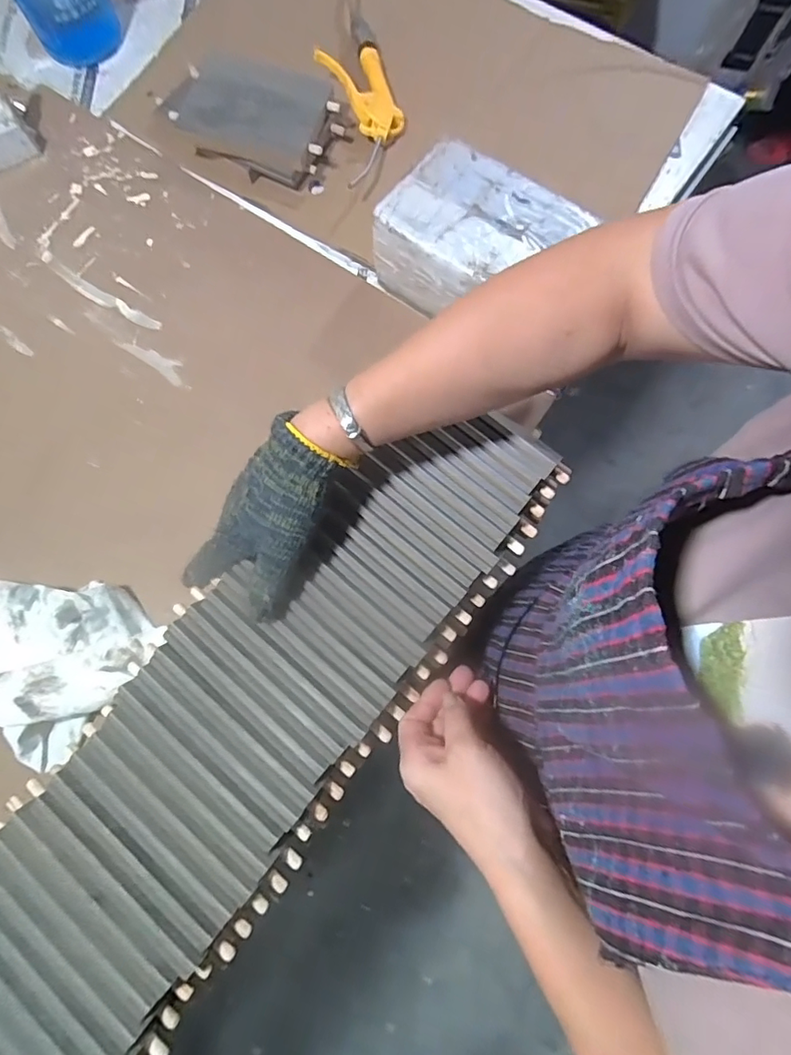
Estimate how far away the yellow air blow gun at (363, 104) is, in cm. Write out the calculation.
Edges: (316, 48), (355, 187)
Physical span ≈ 17.4 cm
Apparent span = √((355 − 316)² + (187 − 48)²) = 144 px
Focal length ≈ 510 px
Depth = focal length × physical span / apparent span = 510 × 17.4 / 144 = 61.6 cm
